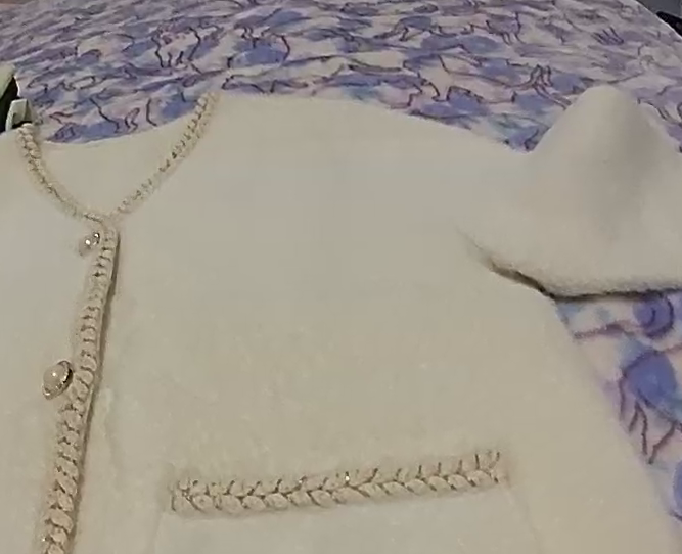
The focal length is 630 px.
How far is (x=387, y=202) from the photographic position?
1.370ft

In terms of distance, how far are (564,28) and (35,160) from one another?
0.62 meters

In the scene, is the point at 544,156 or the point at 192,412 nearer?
the point at 192,412

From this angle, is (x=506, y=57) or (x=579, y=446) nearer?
(x=579, y=446)

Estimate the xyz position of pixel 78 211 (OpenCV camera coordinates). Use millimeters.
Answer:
(-195, -56, 451)

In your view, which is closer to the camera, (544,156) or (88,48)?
(544,156)

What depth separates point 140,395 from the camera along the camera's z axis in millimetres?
297

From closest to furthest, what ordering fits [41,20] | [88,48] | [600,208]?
[600,208]
[88,48]
[41,20]

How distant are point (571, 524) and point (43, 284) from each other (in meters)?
0.34

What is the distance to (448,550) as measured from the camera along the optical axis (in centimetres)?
22.0

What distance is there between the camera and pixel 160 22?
78.3 cm

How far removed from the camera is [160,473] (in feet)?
0.84

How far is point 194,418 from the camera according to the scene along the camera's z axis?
281mm

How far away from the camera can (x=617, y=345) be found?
1.063 ft

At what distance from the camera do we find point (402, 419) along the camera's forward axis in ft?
0.91

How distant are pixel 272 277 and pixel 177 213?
0.358ft

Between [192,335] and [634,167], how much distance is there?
1.078 feet

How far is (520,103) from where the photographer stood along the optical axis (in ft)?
1.83

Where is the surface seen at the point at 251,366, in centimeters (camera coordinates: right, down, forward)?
(-4.5, 4.5, 30.9)

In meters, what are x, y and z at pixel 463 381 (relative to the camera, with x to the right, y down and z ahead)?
(0.059, 0.047, 0.295)

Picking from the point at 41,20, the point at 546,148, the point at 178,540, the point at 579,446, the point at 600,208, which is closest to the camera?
the point at 178,540

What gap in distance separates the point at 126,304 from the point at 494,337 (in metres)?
0.21

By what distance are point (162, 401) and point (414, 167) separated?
0.845 ft
